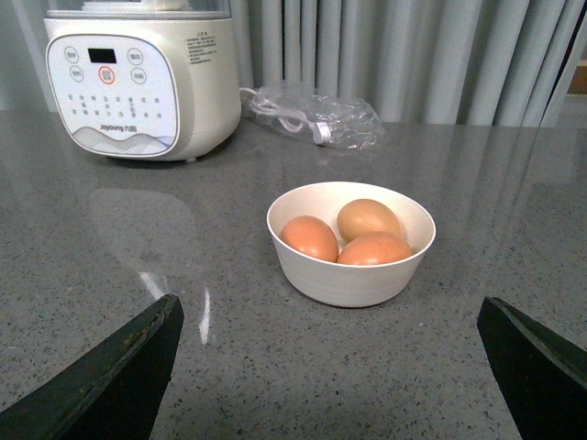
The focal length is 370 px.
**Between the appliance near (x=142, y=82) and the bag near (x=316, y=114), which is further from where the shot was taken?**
The bag is deeper.

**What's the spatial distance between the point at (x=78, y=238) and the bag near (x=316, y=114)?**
I get 37.2 centimeters.

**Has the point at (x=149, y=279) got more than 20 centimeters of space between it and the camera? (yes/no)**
Yes.

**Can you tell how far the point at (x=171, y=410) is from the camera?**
Around 18.7 centimeters.

